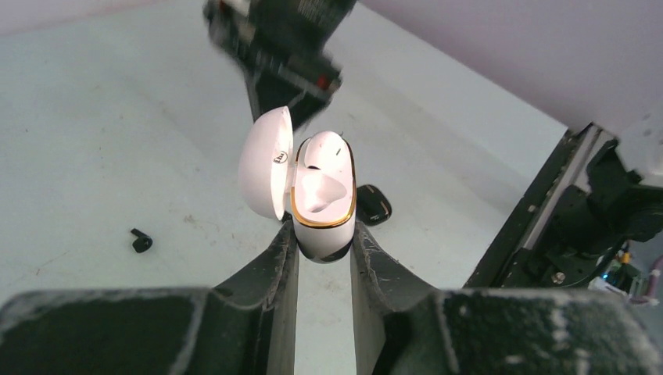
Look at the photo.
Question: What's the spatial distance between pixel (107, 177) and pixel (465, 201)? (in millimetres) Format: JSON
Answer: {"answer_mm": 448}

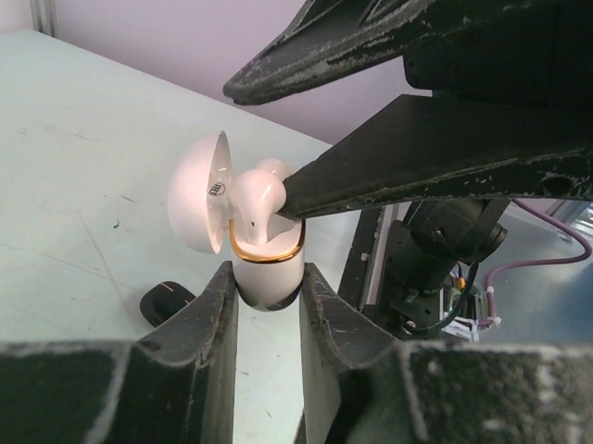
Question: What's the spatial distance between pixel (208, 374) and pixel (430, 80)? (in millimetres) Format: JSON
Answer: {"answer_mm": 120}

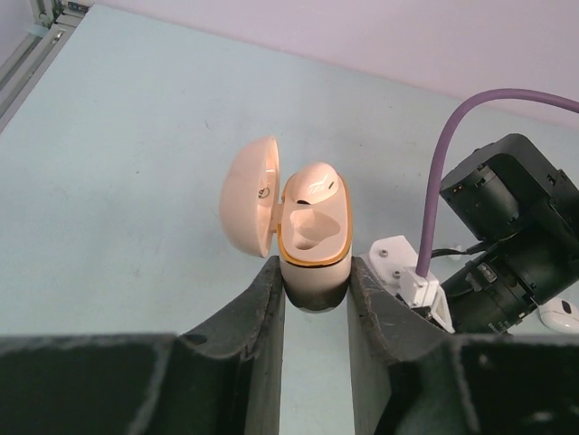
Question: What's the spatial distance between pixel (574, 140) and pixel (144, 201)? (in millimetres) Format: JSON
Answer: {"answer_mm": 865}

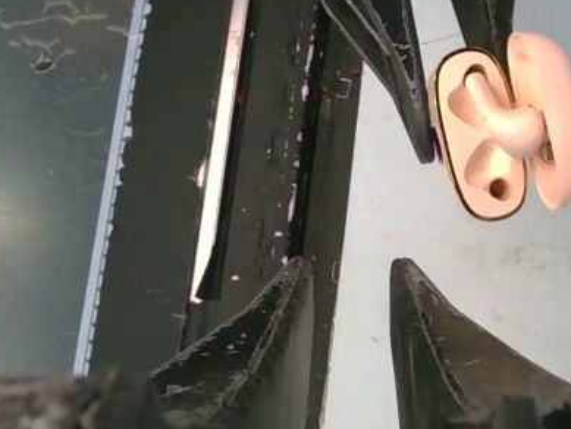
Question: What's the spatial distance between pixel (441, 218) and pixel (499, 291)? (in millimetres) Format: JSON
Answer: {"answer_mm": 57}

